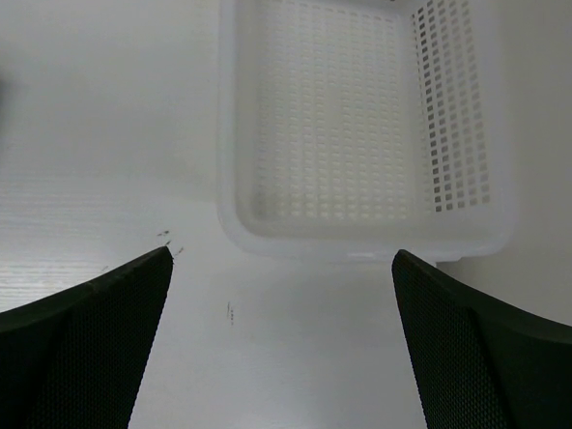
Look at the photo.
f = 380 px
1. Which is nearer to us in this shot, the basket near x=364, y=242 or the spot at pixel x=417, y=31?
the basket near x=364, y=242
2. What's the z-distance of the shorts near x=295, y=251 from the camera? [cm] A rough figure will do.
not found
